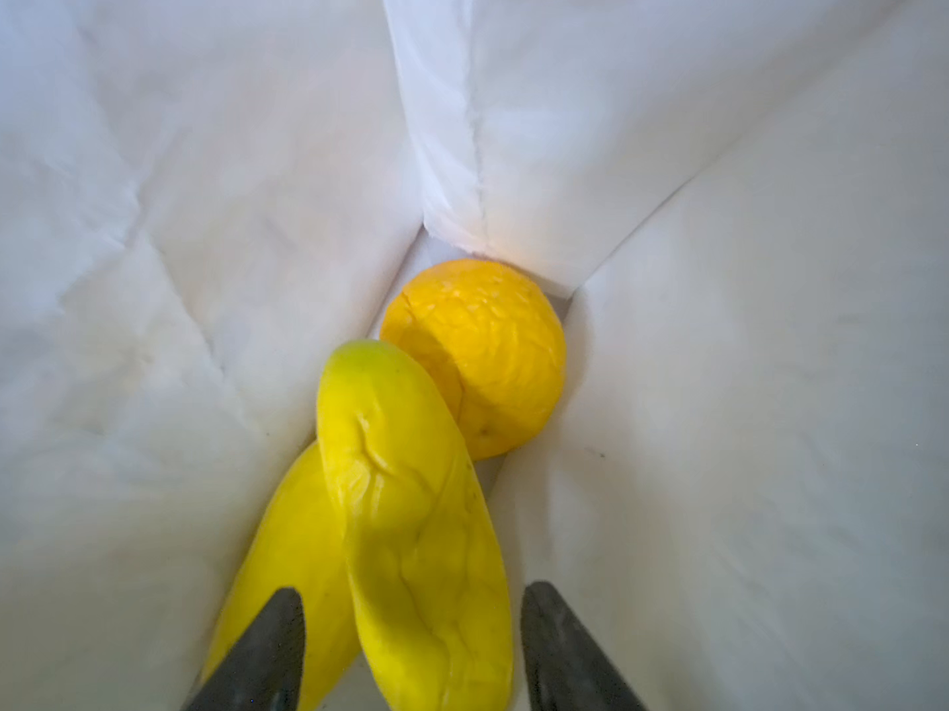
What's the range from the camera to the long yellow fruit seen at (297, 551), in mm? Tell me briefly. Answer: Close to 160 millimeters.
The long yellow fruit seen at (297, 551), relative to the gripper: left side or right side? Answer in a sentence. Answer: I'm going with left.
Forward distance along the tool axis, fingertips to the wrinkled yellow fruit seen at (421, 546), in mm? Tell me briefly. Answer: 18 millimeters in the pointing direction.
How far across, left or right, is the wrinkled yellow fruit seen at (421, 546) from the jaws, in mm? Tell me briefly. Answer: About 3 millimeters to the right, I think.
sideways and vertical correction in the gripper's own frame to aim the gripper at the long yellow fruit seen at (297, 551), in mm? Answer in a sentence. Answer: You'd move 40 millimeters to the left and 44 millimeters down.
